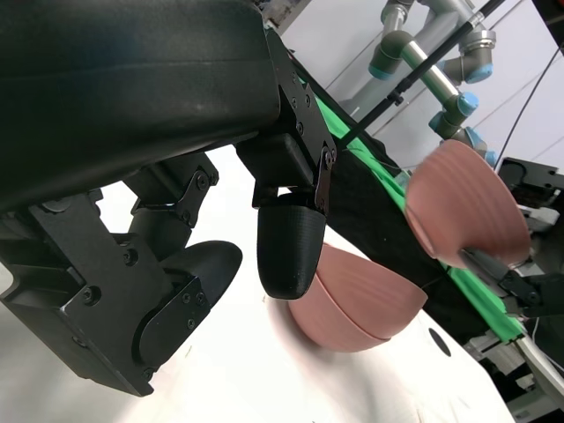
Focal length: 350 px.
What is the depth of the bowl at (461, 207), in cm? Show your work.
True size ≈ 9.7 cm
Edges: (425, 158), (489, 254)
Size in pixels = √((489 − 425)² + (254 − 158)²) = 115 px
Depth = focal length × true size / size in pixels = 350 × 9.7 / 115 = 29.5 cm
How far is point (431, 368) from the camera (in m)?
0.518
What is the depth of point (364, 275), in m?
0.301
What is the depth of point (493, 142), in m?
2.060
